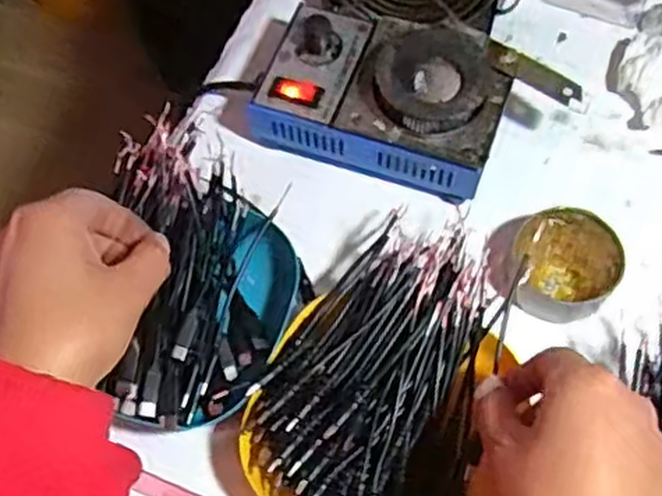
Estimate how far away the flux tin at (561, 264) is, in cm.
47.1
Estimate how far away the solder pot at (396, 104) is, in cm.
50.1
